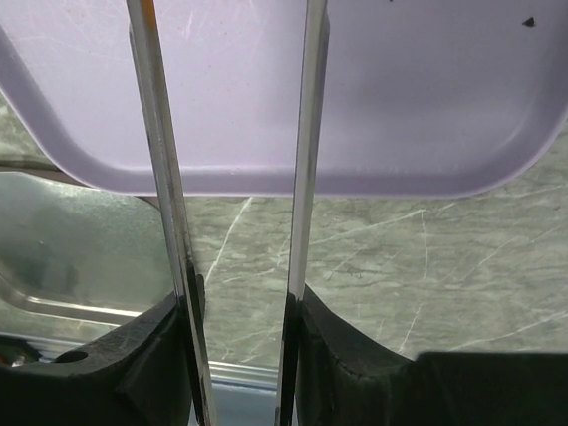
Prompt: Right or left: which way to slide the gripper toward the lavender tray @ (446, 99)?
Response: Right

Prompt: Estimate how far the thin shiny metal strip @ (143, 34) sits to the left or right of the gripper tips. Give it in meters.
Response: 0.020 m left

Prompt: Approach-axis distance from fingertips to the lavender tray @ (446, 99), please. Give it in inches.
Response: 2.2 in

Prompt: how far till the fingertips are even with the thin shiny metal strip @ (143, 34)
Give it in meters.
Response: 0.008 m

